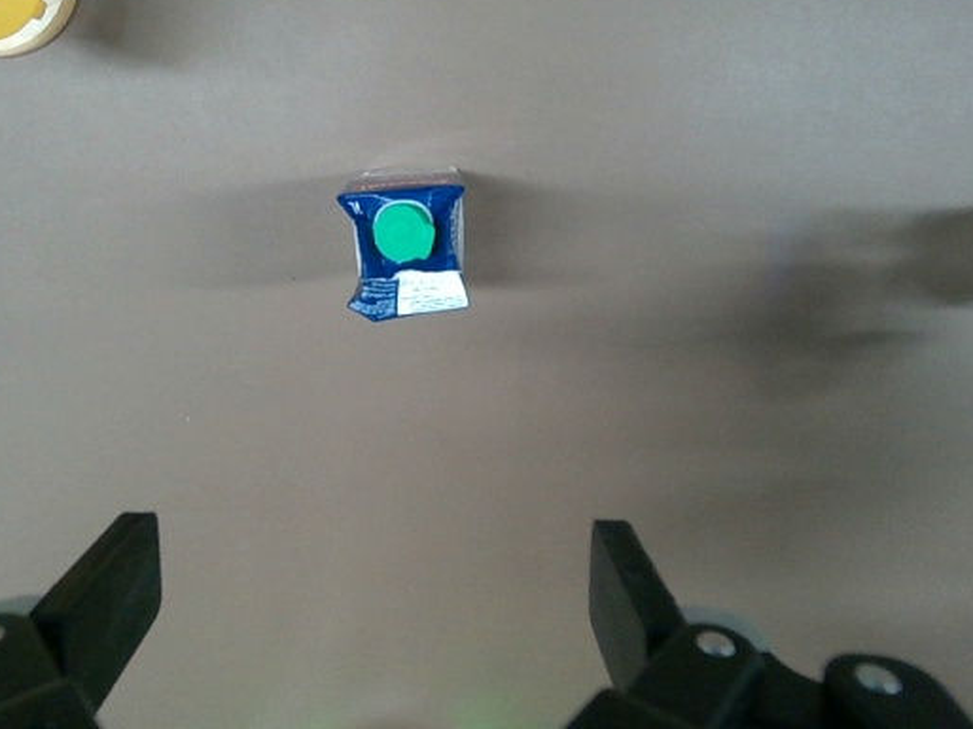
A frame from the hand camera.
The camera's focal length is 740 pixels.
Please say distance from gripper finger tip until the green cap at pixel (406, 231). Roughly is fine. about 0.25 meters
